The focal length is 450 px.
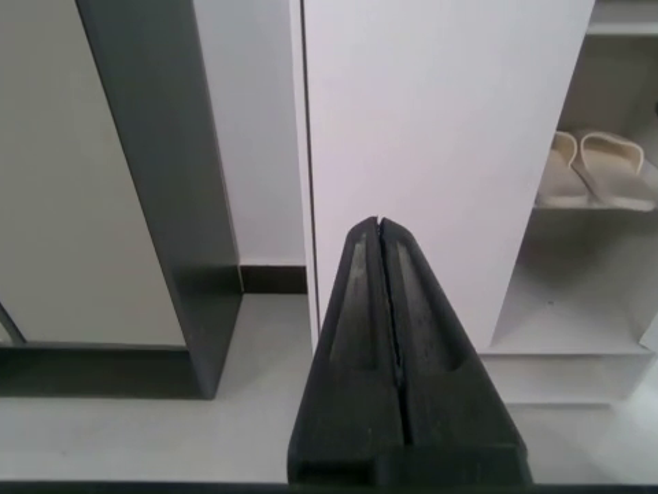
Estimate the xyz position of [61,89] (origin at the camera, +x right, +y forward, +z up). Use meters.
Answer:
(-0.268, 0.469, 0.157)

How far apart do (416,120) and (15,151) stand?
0.437 metres

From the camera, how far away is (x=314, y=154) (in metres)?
0.501

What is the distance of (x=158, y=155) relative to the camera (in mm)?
576

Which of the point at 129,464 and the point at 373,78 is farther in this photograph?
the point at 129,464

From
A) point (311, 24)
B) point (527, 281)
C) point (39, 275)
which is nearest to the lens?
point (311, 24)

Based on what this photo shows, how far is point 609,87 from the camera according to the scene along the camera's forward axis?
0.733 metres

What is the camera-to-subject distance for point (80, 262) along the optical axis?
61.5 cm

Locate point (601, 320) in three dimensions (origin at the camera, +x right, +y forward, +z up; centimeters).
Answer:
(45.1, 74.9, -12.1)

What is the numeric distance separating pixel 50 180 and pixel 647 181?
2.547 ft

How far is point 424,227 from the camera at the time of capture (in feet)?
1.824

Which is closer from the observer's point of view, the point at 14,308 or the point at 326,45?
the point at 326,45

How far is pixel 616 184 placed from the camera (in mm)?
617

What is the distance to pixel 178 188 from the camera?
64.7 centimetres

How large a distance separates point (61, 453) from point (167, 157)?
529 mm

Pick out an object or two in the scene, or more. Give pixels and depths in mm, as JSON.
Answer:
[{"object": "bottom shelf", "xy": [564, 309], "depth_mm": 769}]

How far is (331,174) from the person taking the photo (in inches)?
20.30

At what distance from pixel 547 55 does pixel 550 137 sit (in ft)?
0.285
